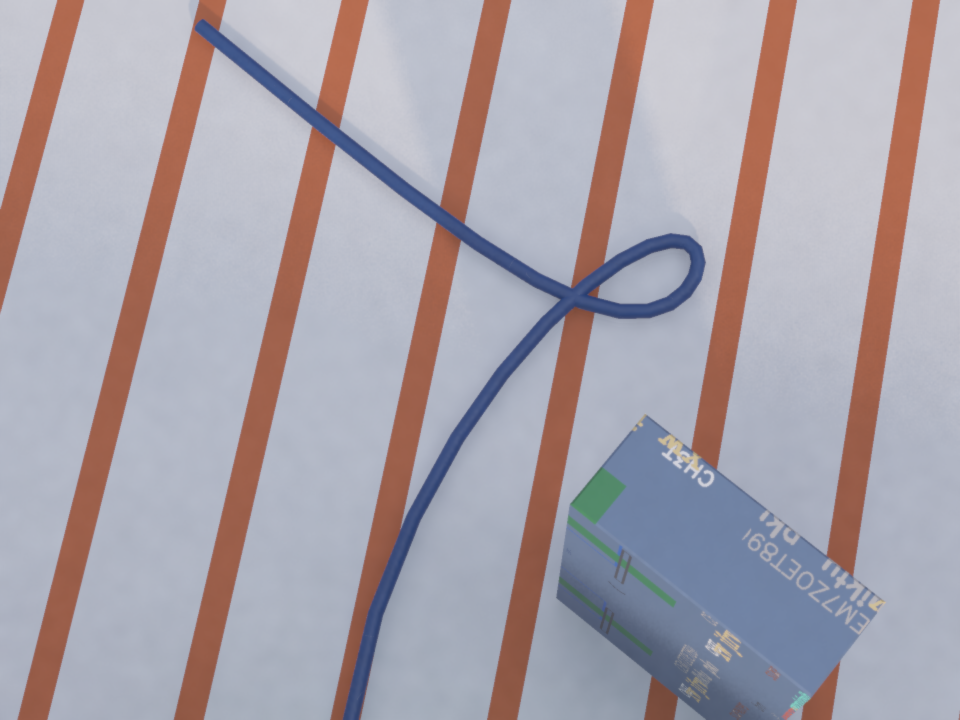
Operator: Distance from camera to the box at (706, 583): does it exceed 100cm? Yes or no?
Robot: No
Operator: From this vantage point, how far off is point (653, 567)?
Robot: 67.5cm
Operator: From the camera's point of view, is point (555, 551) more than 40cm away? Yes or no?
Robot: Yes
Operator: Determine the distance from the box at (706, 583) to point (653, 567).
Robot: 1.7cm
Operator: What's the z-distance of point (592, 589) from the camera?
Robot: 77.9cm
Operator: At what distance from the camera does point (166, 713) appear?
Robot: 84.2cm
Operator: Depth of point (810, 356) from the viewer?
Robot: 87.9cm
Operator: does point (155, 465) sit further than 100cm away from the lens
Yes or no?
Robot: No
